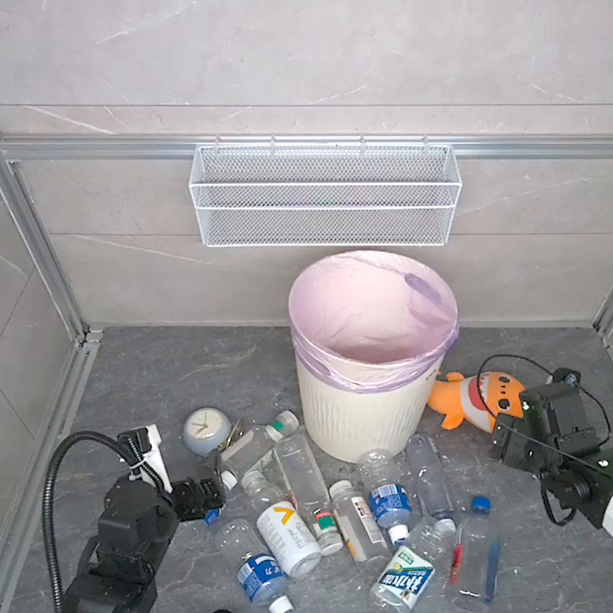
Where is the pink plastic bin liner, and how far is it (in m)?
(363, 322), 1.029 m
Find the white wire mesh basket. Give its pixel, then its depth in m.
(234, 203), 0.952 m
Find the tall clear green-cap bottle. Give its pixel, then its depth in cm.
(295, 457), 101.4 cm
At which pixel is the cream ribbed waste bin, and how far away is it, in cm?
(340, 421), 90.0 cm
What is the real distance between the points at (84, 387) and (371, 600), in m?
0.706
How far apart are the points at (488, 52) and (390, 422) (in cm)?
58.3
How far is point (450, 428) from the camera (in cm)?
104.5
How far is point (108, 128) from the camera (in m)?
0.916
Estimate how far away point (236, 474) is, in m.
0.947
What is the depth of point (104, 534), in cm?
58.7
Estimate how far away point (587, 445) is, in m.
0.622
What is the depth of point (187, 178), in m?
0.861
